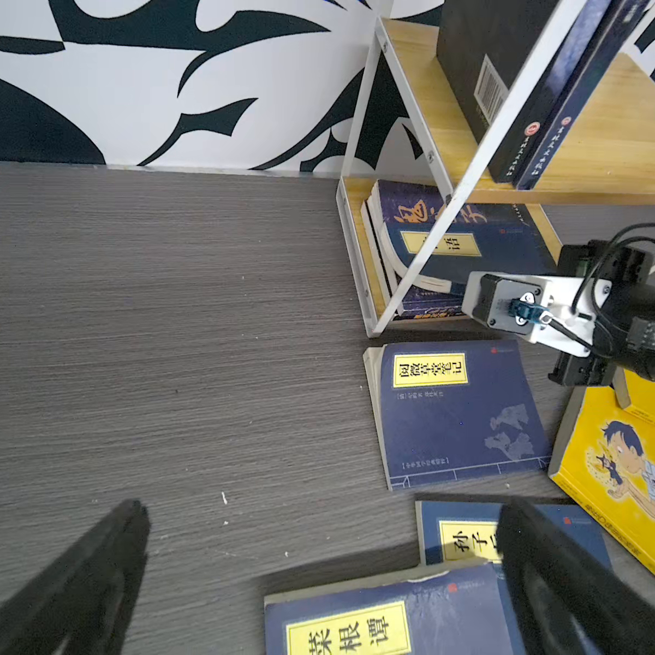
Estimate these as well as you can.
Q1. Moving straight at a fixed speed, which of the navy book at 454,410 or the black book at 571,103 would take the camera fewer seconds to touch?
A) the black book
B) the navy book
A1. A

Q2. If each object's y is its pixel distance from the top edge of the image, which is farther from zero, the black book at 571,103 or the navy book at 454,410?
A) the black book
B) the navy book
A2. B

Q3. If the two vertical halves of the frame changed places, would the navy book at 454,410 be found to the right of the centre line?
A) no
B) yes
A3. A

Q4. If the only one of the navy book at 454,410 and the black book at 571,103 left unmoved is the one nearest the lens, is the navy book at 454,410 left unmoved?
A) no
B) yes
A4. A

Q5. If the photo were rotated 90 degrees clockwise, which would be further right: the black book at 571,103 or the navy book at 454,410?
A) the navy book
B) the black book
A5. B

